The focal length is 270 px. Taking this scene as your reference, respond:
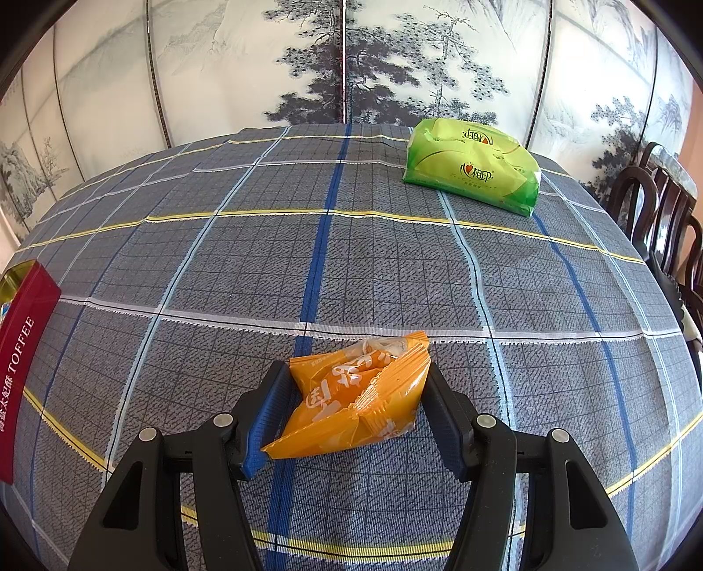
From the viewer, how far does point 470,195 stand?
0.226m

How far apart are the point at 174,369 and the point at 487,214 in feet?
0.881

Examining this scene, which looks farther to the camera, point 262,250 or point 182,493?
point 262,250

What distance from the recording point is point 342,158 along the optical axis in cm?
28.5

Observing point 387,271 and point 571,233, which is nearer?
point 387,271

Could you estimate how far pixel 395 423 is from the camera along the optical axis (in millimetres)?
91

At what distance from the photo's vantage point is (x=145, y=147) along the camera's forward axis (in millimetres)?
522

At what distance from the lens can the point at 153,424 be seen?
101 millimetres

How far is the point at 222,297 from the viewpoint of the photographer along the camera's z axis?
0.155 m

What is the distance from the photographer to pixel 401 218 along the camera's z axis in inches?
8.11

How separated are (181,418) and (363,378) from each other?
3.76 inches

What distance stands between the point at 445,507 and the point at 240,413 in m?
0.091

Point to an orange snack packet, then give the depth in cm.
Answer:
(356,404), 8.5 cm

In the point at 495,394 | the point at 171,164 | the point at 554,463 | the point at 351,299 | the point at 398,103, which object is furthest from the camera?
the point at 398,103

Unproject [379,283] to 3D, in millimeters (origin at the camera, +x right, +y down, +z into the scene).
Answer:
(16, -9, 162)

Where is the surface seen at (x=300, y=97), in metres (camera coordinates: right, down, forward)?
(-0.113, -0.434, 0.460)

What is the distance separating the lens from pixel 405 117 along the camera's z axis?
19.57 inches

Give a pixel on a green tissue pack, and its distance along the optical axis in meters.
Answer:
[472,171], 0.205 meters

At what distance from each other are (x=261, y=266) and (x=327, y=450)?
0.409ft
